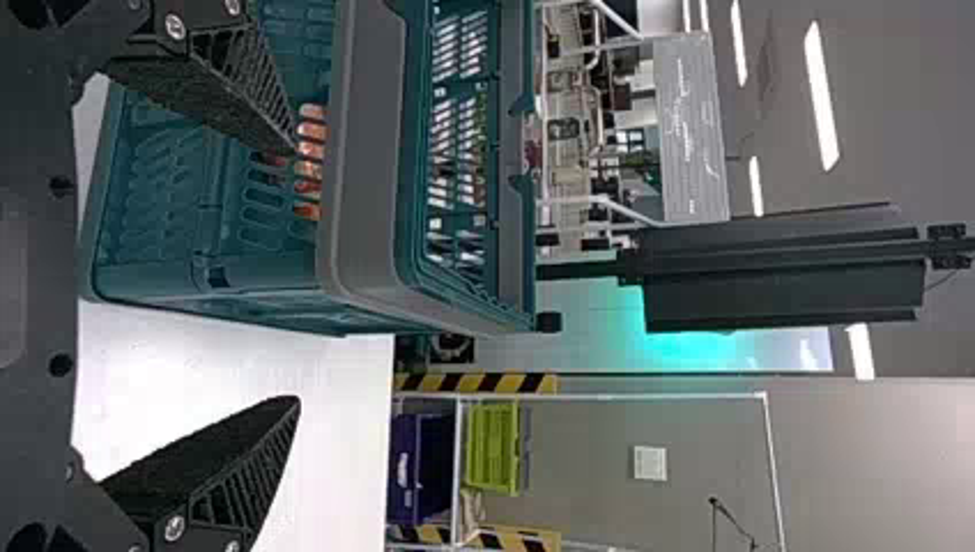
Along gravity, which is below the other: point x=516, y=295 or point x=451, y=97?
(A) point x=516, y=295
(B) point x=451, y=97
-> (B) point x=451, y=97
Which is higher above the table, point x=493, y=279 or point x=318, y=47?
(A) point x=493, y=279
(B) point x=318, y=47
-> (A) point x=493, y=279
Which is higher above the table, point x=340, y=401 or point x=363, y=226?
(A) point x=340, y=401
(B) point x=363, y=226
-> (B) point x=363, y=226
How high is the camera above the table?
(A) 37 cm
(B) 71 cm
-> (A) 37 cm
